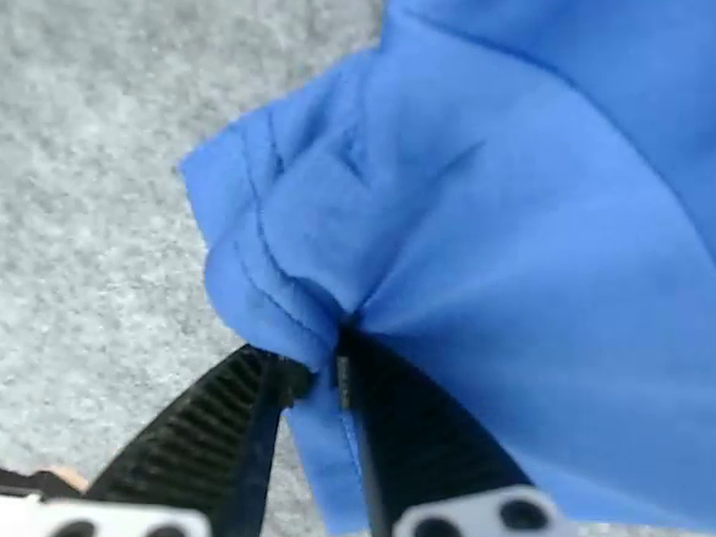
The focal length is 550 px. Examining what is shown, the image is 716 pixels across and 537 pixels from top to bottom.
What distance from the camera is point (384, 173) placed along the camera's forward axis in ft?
0.288

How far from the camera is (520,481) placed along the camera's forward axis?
3.26 inches

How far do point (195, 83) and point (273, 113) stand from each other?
1.3 cm

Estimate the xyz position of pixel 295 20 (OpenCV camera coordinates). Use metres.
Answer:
(-0.009, -0.035, 0.078)

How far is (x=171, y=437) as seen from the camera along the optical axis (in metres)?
0.092

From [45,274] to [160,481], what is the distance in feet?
0.183

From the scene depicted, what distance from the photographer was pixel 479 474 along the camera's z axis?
0.278 feet

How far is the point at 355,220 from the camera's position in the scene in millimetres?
93

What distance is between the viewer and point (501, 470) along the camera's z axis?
0.085 meters

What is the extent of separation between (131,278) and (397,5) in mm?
74

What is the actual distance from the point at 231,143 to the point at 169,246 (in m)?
0.028

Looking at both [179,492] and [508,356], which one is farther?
[508,356]

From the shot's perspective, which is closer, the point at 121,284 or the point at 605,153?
the point at 605,153

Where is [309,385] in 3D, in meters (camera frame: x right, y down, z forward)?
(-0.011, 0.025, 0.121)

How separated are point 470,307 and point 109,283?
73mm

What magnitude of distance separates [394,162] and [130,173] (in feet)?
0.153

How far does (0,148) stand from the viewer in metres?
0.097

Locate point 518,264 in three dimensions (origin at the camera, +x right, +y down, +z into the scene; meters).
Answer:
(0.027, -0.001, 0.095)

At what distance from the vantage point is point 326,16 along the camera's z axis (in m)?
0.077

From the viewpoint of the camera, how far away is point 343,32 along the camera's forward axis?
78 mm
